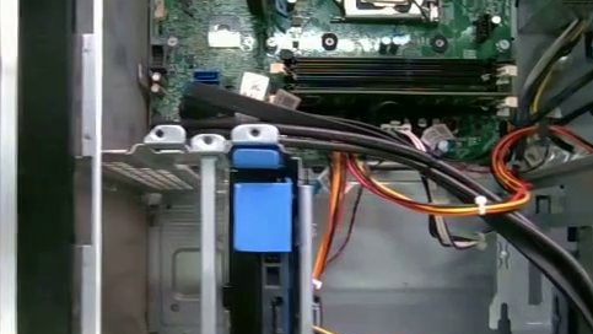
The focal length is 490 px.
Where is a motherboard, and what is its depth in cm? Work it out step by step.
Location: (378, 31)
Opposite edges: (151, 47), (512, 47)
Size in the image = 512 − 151 = 361 px
Actual size ≈ 24.0 cm
Depth = focal length × actual size ÷ size in the image = 490 × 24.0 ÷ 361 = 32.6 cm
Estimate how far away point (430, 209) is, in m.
0.247
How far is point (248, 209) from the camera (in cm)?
18.3
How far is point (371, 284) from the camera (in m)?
0.340
